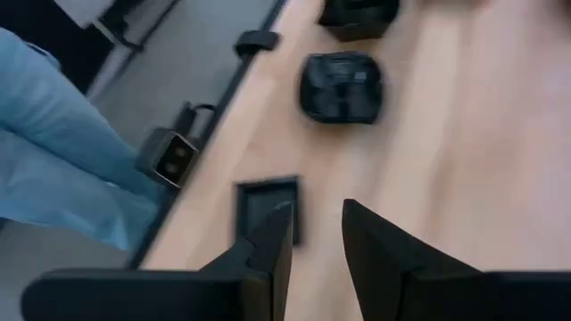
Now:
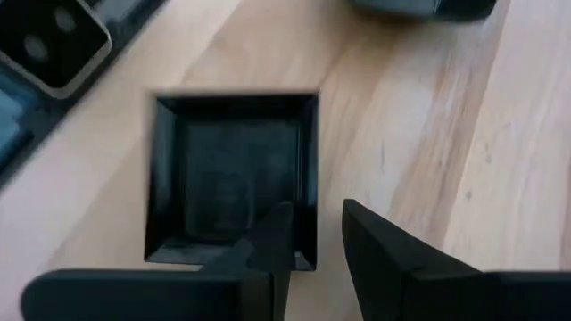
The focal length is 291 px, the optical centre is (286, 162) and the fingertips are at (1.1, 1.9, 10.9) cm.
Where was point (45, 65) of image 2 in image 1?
[172, 174]
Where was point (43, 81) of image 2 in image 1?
[172, 181]
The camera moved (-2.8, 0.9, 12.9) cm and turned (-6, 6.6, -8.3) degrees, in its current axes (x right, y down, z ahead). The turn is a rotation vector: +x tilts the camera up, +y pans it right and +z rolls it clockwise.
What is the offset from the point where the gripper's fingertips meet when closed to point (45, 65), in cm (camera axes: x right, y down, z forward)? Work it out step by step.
Same point in image 1: (172, 174)
Lens distortion: small
Without the rotation = (172, 174) rotated by (6, -6.6, 8.3) degrees = (133, 123)
Shift in x = 133 - 45 = 88 px
Pixels from centre = 133 - 286 = -153 px
Depth = (focal length · move right - pixels from centre · move ahead) / shift = (291 · (-2.8) - (-153) · 12.9) / 88 = (-814.8 - (-1973.7)) / 88 = 1158.9 / 88 = 13.2 cm
Right of the camera ≈ -11.1 cm
Down from the camera ≈ -4.5 cm
From the fingertips = (right, down, depth) - fingertips = (-11.1, -4.5, 13.2) - (1.1, 1.9, 10.9) = (-12.2, -6.4, 2.3) cm
Would closing now pinch that exact spot? no
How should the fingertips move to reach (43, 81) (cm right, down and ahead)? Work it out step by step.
Same point in image 1: (172, 181)
Lens distortion: small
Without the rotation = (172, 181) rotated by (6, -6.6, 8.3) degrees = (132, 131)
Shift in x = 132 - 43 = 89 px
Pixels from centre = 132 - 286 = -154 px
Depth = (focal length · move right - pixels from centre · move ahead) / shift = (291 · (-2.8) - (-154) · 12.9) / 89 = (-814.8 - (-1986.6)) / 89 = 1171.8 / 89 = 13.2 cm
Right of the camera ≈ -11.2 cm
Down from the camera ≈ -3.8 cm
From the fingertips = (right, down, depth) - fingertips = (-11.2, -3.8, 13.2) - (1.1, 1.9, 10.9) = (-12.3, -5.7, 2.3) cm
Would closing now pinch that exact spot? no
